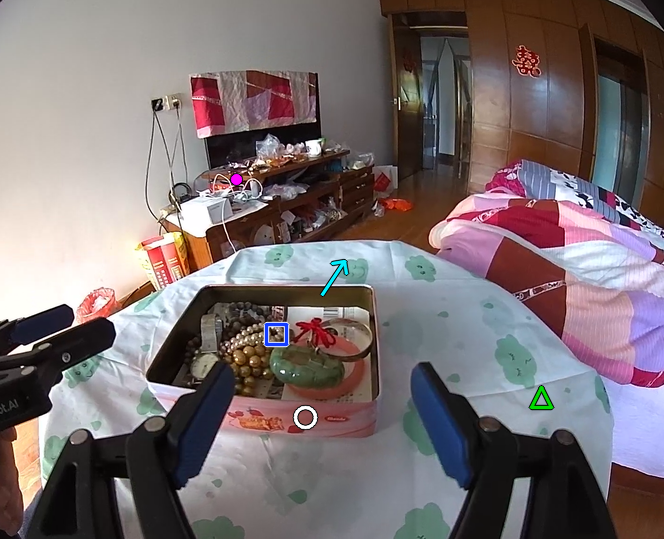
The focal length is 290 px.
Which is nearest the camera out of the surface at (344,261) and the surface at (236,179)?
The surface at (344,261).
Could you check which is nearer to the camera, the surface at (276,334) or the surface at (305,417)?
The surface at (305,417).
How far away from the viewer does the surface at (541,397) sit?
Roughly 19.4 centimeters.
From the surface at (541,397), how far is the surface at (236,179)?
Roughly 141.7 centimeters.
